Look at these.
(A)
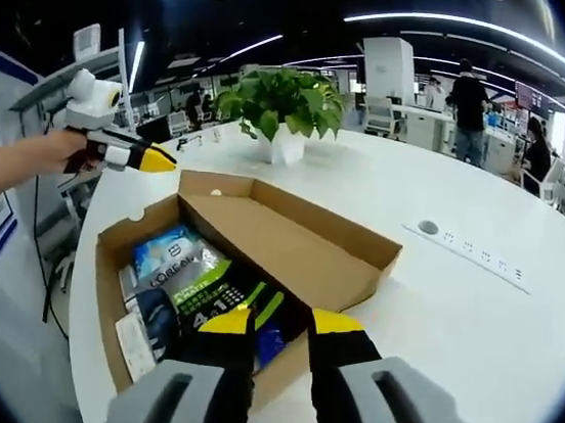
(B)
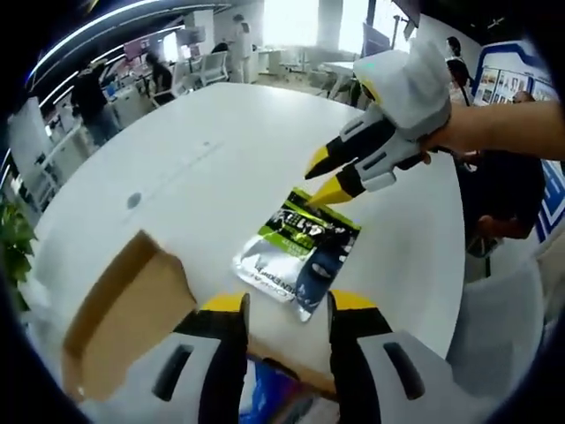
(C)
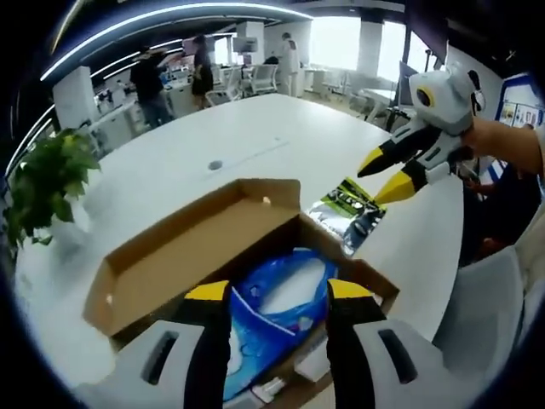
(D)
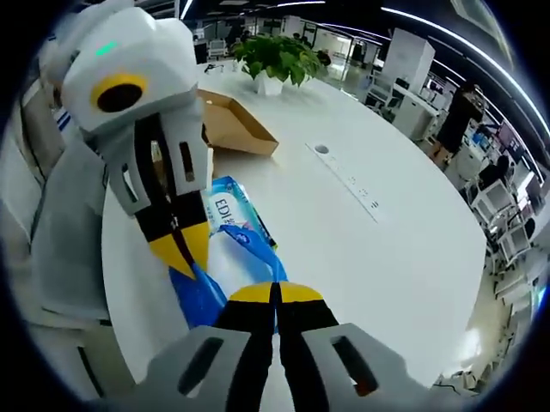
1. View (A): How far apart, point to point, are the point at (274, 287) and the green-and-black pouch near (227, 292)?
About 4.6 cm apart.
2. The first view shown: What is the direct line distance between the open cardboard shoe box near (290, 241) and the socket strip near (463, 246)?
That's roughly 30.2 cm.
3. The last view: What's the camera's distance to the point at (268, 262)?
Estimated at 15.7 cm.
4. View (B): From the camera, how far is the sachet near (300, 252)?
Maybe 23.7 cm.
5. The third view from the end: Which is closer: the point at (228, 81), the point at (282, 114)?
The point at (282, 114) is nearer.
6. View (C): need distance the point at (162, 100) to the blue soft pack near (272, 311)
Estimated: 264.4 cm.
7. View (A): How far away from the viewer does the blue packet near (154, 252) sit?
Its depth is about 28.2 cm.
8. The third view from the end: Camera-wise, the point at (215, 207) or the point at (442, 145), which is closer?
Pretty sure it's the point at (442, 145).
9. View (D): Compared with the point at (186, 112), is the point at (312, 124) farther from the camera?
yes
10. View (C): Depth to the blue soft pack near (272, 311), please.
17.1 cm or so.
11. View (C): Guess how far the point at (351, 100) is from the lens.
Depth: 215.7 cm.
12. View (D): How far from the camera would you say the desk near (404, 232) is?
Depth: 34.2 cm.
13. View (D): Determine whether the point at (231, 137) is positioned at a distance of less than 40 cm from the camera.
yes
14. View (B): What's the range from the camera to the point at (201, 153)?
Roughly 36.9 cm.
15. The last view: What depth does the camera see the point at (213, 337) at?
That's 5.0 cm.
